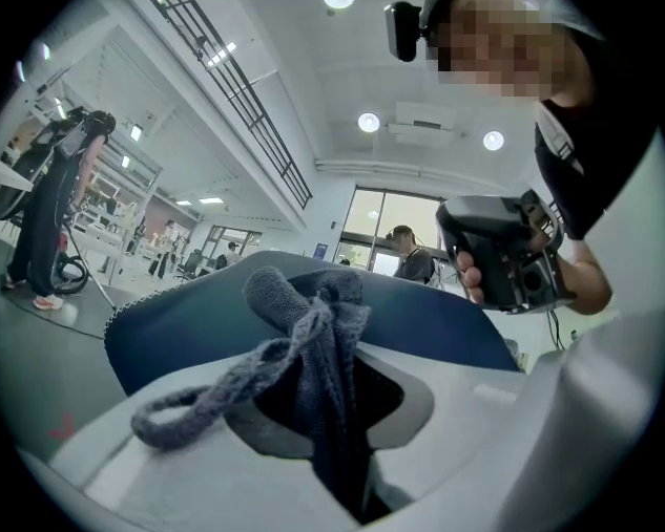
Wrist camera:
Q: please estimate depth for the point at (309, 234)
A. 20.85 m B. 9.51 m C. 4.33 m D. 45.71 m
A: C. 4.33 m
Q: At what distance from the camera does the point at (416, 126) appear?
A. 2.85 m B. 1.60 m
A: A. 2.85 m
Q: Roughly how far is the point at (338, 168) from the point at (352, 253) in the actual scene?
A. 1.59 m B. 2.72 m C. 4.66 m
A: B. 2.72 m
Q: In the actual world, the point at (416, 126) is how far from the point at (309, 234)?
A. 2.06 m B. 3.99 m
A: B. 3.99 m
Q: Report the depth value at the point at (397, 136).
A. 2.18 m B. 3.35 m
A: B. 3.35 m
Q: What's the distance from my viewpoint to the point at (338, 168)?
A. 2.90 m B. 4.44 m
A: B. 4.44 m
